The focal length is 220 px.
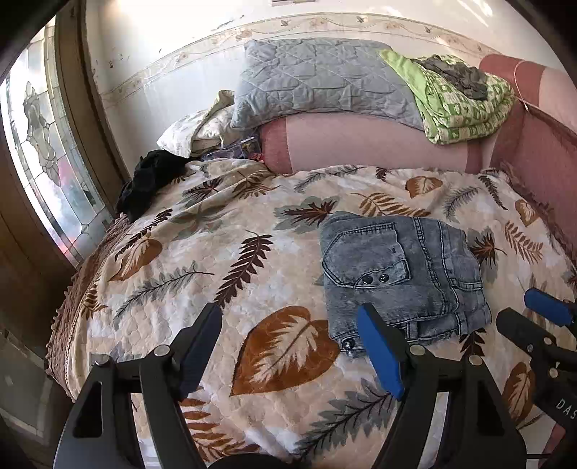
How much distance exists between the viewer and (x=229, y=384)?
0.23 m

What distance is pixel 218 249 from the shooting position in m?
0.42

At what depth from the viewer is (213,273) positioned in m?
0.38

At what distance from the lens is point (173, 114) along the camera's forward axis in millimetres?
821

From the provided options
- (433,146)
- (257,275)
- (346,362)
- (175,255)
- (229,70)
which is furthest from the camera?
(229,70)

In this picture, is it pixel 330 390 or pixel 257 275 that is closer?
pixel 330 390

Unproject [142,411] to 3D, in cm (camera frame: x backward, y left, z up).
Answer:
(-19.7, 20.7, -23.4)

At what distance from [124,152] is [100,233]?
473mm

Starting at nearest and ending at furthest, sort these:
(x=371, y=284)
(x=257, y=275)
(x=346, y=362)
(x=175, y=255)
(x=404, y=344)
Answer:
(x=404, y=344), (x=346, y=362), (x=371, y=284), (x=257, y=275), (x=175, y=255)

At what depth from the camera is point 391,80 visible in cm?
46.1

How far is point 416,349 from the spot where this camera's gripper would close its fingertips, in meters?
0.08

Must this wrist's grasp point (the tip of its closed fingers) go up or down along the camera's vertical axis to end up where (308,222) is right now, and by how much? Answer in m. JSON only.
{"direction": "up", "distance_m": 0.088}

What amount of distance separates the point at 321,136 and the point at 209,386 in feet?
2.18

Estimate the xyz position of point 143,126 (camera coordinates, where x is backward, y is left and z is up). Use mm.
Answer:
(-854, 763, 640)

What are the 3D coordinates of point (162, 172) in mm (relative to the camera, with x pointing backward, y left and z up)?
(-655, 442, 266)

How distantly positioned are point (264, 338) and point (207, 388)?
0.10 m

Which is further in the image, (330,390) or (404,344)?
(330,390)

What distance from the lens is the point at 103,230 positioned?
0.84 metres

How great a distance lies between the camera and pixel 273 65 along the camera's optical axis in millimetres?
533

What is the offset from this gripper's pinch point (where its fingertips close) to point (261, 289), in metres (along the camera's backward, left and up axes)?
(-0.214, 0.040, -0.031)

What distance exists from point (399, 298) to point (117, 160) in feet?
4.45

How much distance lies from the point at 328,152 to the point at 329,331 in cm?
54.5

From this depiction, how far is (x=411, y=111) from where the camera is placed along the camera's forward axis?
1.588 ft

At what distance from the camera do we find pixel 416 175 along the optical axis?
55.6cm

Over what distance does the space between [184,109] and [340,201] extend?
2.864 feet

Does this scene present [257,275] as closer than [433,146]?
Yes

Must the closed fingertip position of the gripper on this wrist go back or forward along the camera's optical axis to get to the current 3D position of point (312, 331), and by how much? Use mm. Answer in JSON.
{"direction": "forward", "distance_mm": 147}
